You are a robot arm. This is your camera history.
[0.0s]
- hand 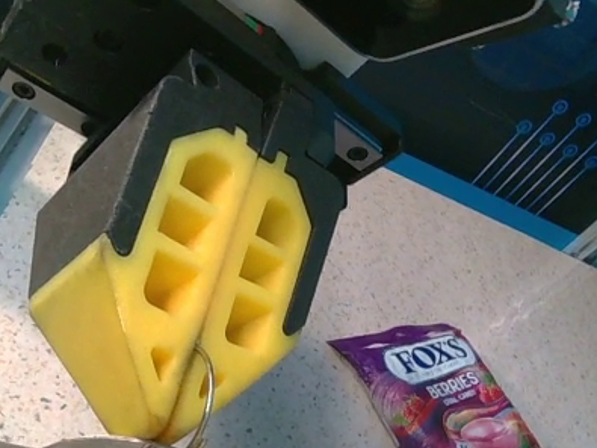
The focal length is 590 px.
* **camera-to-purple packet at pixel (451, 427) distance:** 16.2 inches.
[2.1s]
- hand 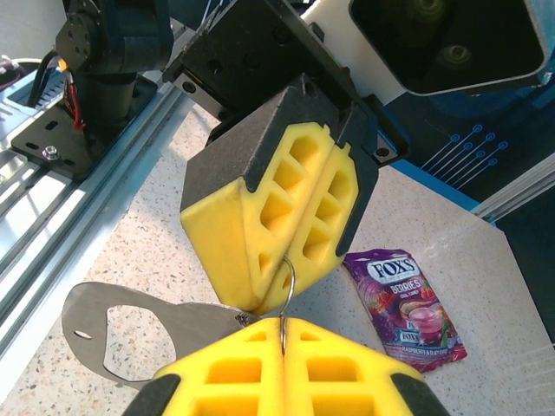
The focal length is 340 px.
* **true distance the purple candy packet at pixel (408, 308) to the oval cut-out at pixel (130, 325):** 12.3 inches.
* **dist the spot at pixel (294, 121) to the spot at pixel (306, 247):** 1.7 inches.
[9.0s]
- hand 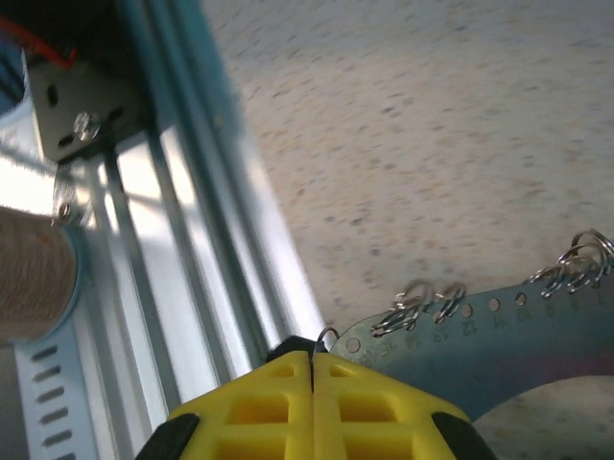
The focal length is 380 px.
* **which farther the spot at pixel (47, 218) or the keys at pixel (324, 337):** The spot at pixel (47, 218).
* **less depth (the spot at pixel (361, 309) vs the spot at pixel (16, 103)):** The spot at pixel (361, 309).
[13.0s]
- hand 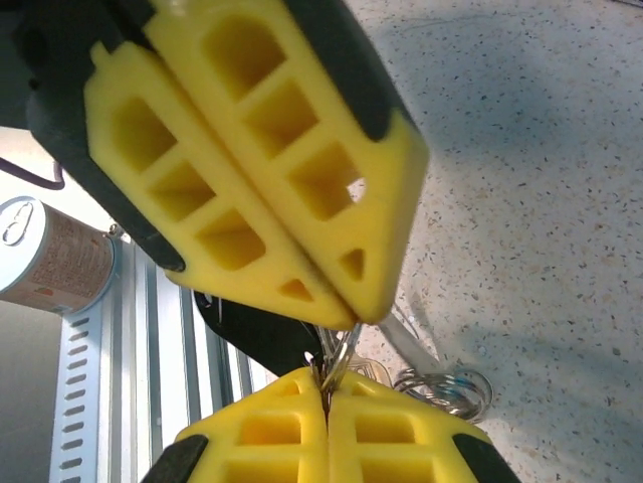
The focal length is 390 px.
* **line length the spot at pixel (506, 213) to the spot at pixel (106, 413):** 11.6 inches.
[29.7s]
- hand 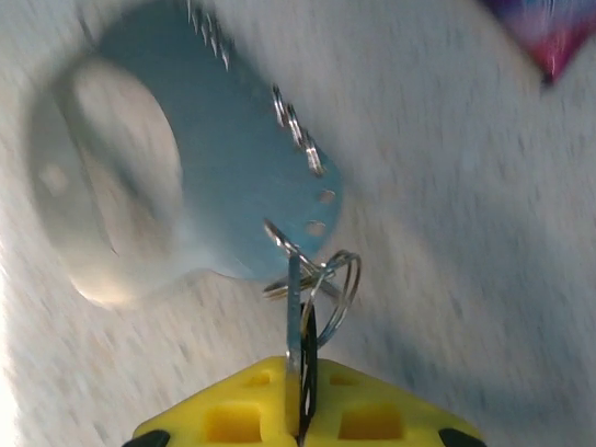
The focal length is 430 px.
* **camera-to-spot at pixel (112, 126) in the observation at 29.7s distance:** 6.8 inches.
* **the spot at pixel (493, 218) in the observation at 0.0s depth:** 30.1 inches.
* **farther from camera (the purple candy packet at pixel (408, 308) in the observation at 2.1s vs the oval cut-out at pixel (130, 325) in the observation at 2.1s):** The purple candy packet.
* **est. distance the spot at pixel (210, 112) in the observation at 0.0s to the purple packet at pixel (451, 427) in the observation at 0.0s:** 13.9 inches.
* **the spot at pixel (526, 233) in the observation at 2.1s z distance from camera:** 28.3 inches.
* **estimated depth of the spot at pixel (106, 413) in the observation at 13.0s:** 10.6 inches.
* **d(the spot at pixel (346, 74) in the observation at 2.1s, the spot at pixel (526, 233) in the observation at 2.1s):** 30.7 inches.
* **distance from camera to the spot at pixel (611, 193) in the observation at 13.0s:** 8.7 inches.
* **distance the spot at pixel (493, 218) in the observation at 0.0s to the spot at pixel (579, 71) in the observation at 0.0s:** 7.5 inches.
